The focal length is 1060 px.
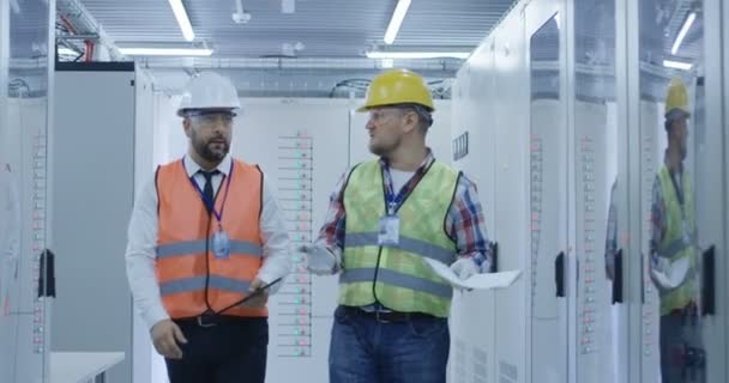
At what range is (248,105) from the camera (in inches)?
281

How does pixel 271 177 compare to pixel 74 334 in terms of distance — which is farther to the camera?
pixel 271 177

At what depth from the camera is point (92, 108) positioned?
222 inches

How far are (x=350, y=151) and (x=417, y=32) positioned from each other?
234 centimetres

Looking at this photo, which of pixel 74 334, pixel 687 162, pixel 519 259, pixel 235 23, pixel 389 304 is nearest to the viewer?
pixel 687 162

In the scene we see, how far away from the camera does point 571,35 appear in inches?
140

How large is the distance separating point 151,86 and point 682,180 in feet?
13.9

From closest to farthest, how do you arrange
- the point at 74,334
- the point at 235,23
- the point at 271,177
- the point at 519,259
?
the point at 519,259, the point at 74,334, the point at 271,177, the point at 235,23

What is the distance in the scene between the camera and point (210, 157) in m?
3.51

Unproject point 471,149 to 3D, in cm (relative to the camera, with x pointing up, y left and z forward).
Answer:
(23, -58, 571)

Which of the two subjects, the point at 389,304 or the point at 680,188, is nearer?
the point at 680,188

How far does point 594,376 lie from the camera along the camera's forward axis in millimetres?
3383

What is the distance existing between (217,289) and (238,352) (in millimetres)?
221

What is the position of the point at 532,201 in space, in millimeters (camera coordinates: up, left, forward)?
(-41, -671, 4211)

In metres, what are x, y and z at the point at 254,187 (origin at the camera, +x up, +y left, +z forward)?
(0.01, 0.37, 3.57)

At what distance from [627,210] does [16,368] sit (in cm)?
201

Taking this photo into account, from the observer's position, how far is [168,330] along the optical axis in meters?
3.27

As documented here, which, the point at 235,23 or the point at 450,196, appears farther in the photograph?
the point at 235,23

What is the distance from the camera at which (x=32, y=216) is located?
358 cm

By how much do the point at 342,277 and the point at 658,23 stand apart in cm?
127

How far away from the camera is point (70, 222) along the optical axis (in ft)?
18.4

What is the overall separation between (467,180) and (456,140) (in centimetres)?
294

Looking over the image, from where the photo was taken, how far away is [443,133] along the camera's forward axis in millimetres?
7129
